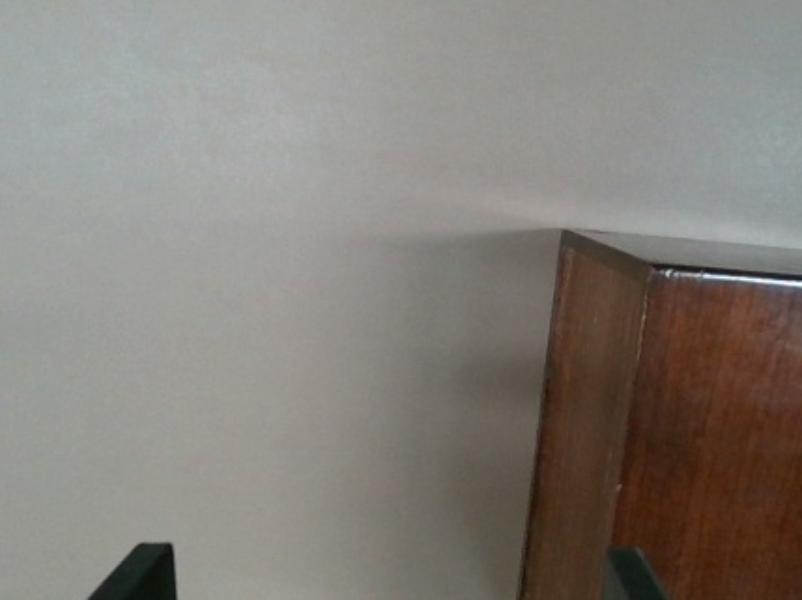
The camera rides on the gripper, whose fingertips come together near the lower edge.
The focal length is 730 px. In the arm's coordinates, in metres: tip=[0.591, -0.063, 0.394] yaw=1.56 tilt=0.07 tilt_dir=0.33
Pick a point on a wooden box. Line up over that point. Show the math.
Wooden box: pixel (795, 425)
Going straight down, the gripper lands at: (409, 312)
Gap right in the picture ≈ 0.196 m
Gap up in the picture ≈ -0.028 m
Picture right, in the arm's axes = (cos(yaw), sin(yaw)) = (cos(1.56), sin(1.56)) = (0.011, 1.000)
Picture up, in the arm's axes = (-sin(yaw), cos(yaw)) = (-1.000, 0.011)
Move = gap right × picture right + gap up × picture up = 0.196 × (0.011, 1.000) + (-0.028) × (-1.000, 0.011) = (0.030, 0.196) m
Target = tip + move = (0.591, -0.063) + (0.030, 0.196) = (0.621, 0.133) m
Length of the move = √(0.030² + 0.196²) = 0.198 m
Lined up already (within 0.02 m)? 0.198 ≥ 0.02, so no
